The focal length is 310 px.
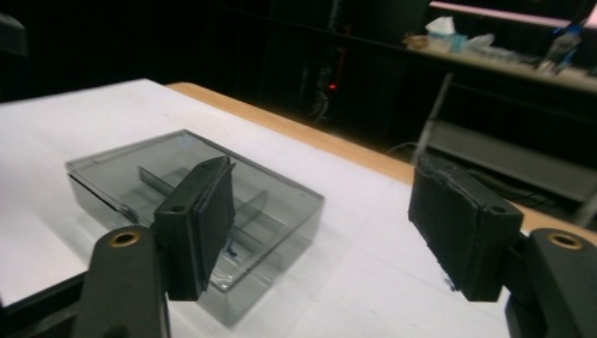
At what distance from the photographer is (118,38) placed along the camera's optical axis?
1010 millimetres

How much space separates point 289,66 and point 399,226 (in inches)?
54.71

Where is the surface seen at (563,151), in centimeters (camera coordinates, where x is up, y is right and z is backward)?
(7.7, 116.8, -133.3)

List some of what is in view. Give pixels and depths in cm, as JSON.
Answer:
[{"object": "box", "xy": [278, 211], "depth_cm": 30.0}]

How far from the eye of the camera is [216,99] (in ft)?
2.03

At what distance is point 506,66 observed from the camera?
3.212ft

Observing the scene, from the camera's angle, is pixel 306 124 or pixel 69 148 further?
pixel 306 124

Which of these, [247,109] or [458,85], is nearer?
[247,109]

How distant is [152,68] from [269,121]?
2.734 ft

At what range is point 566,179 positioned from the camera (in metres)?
1.36

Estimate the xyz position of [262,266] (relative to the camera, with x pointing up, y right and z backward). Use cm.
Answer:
(-6.6, -2.4, -20.5)

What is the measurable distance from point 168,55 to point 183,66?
0.09 meters

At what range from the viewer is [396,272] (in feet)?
0.87

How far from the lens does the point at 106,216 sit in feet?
0.79

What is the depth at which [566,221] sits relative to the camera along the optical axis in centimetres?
157.8

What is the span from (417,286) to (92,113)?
48.6 centimetres

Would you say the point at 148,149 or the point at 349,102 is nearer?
the point at 148,149

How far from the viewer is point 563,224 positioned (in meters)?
0.40
